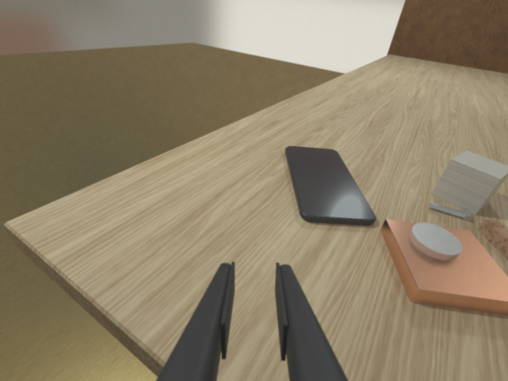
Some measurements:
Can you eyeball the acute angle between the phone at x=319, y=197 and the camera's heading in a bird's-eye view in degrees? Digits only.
5

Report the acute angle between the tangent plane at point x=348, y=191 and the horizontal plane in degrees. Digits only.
0

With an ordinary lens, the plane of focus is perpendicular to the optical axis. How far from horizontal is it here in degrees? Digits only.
56

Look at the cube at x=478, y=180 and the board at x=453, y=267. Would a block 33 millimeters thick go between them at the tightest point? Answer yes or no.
yes

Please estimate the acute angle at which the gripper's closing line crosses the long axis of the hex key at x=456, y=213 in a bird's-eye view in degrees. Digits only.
25

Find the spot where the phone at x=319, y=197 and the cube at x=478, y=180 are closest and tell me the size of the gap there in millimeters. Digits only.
95

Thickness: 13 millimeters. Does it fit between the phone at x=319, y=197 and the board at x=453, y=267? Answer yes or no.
no

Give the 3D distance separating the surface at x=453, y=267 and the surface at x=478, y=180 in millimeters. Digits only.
132

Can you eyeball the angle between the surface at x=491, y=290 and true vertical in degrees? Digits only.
90

